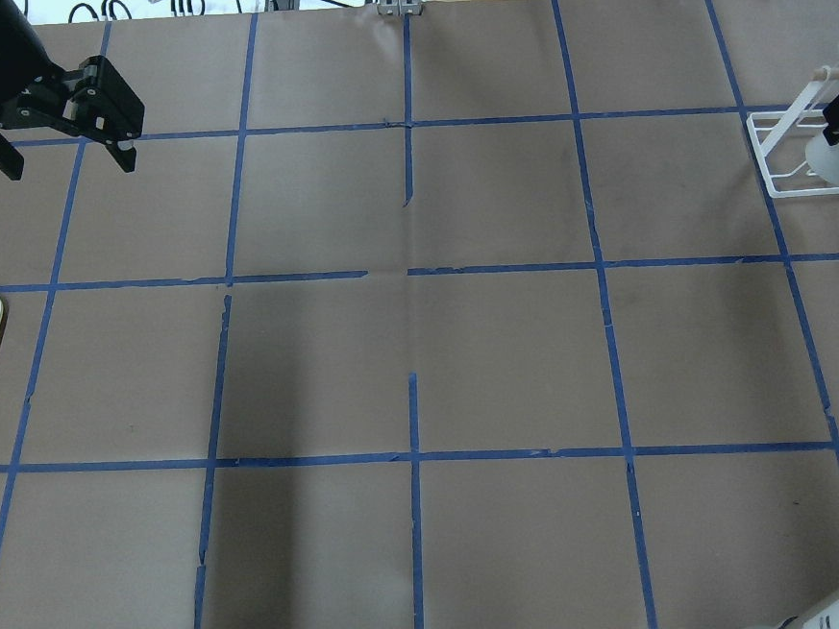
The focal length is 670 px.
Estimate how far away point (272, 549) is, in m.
0.750
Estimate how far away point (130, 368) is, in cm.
85.2
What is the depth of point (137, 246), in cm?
92.6
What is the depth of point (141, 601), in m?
0.738
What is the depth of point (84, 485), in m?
0.796
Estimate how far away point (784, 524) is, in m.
0.738
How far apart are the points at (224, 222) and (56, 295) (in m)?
0.242
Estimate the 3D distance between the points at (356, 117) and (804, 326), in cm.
65.8
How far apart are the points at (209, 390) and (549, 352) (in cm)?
42.2
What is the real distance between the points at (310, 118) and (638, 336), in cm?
55.2
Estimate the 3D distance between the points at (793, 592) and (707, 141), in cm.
57.6
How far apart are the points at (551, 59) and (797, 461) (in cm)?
63.7
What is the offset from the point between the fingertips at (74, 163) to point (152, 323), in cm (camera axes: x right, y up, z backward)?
-6.0, -14.8, -33.6
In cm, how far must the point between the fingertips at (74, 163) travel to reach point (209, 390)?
37.3
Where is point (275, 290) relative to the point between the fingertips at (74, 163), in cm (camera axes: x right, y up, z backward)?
9.9, -10.6, -34.6
